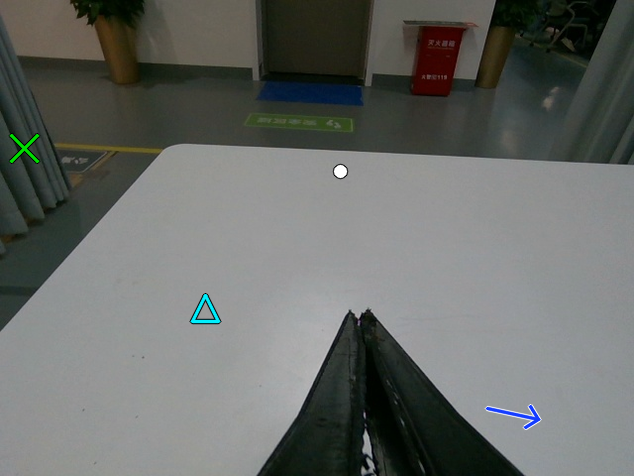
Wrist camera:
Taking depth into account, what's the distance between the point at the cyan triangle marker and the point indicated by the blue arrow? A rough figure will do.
Measured in 3D, the distance from the point at the cyan triangle marker to the point indicated by the blue arrow is 26 cm.
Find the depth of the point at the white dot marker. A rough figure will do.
The camera depth at the point at the white dot marker is 59 cm.
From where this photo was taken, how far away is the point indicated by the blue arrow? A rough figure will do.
The distance between the lens and the point indicated by the blue arrow is 26 cm.
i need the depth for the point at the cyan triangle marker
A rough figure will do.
The distance from the camera to the point at the cyan triangle marker is 34 cm.
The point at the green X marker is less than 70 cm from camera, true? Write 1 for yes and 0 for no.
0
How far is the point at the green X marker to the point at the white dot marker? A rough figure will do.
Going straight from the point at the green X marker to the point at the white dot marker covers 130 cm.
